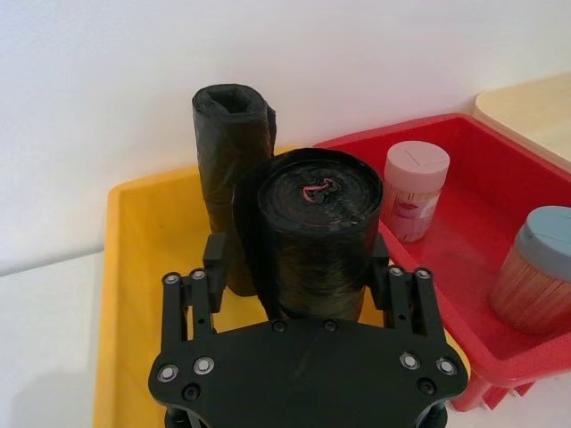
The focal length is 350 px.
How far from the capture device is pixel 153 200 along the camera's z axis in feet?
1.000

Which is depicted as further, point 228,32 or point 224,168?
point 228,32

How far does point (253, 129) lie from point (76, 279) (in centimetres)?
22.7

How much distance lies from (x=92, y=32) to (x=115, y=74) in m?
0.028

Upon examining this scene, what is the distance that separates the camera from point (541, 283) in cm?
23.0

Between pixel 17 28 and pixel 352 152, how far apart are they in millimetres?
274

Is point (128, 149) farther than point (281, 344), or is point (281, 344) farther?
point (128, 149)

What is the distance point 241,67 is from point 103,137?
0.395 ft

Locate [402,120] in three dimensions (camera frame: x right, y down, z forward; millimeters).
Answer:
(128, -103, 381)

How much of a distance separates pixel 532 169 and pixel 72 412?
0.412 metres

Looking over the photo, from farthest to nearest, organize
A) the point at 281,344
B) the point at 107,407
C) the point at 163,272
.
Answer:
the point at 163,272 → the point at 107,407 → the point at 281,344

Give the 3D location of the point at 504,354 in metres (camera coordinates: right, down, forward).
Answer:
(0.157, 0.100, 0.249)

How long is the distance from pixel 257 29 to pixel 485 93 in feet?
0.959

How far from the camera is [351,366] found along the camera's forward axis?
0.102m

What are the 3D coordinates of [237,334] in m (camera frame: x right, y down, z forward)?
(-0.015, 0.039, 0.114)

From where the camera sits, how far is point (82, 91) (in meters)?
0.244

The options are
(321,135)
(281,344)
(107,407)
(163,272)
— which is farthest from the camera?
(321,135)

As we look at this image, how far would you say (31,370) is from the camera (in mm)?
249

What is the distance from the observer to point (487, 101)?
41.2 cm

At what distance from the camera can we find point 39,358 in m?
0.257

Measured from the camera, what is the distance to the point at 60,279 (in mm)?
309

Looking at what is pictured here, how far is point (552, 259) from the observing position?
217 millimetres
